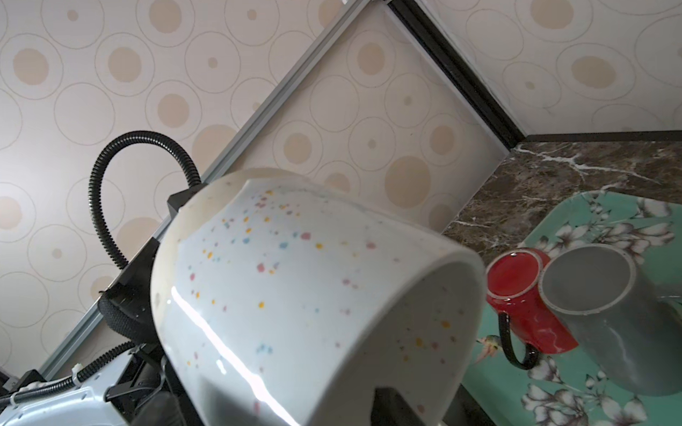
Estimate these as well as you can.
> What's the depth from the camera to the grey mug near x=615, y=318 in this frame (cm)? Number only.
34.5
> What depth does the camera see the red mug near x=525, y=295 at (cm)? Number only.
44.1
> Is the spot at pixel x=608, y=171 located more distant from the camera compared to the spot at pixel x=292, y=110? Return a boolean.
false
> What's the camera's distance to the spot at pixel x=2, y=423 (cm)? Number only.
29.3
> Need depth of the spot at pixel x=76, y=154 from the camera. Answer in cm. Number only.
57.9
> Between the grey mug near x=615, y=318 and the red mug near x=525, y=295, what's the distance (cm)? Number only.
9.9
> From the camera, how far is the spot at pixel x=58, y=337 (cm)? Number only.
61.4
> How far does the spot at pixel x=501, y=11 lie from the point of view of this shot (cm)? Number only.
62.2
